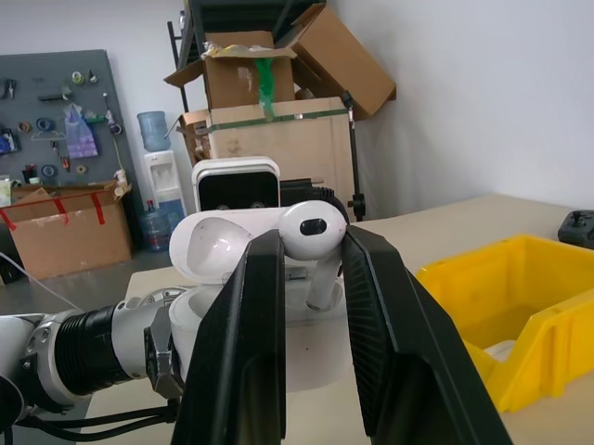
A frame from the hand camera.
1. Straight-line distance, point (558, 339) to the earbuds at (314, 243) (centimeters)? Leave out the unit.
26.7
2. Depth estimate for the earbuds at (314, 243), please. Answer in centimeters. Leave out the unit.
9.5
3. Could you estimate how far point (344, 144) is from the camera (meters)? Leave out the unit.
1.095
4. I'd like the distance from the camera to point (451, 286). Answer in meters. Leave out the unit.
0.370
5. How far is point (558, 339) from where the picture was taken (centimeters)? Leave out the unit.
26.4
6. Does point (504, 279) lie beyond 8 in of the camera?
Yes.
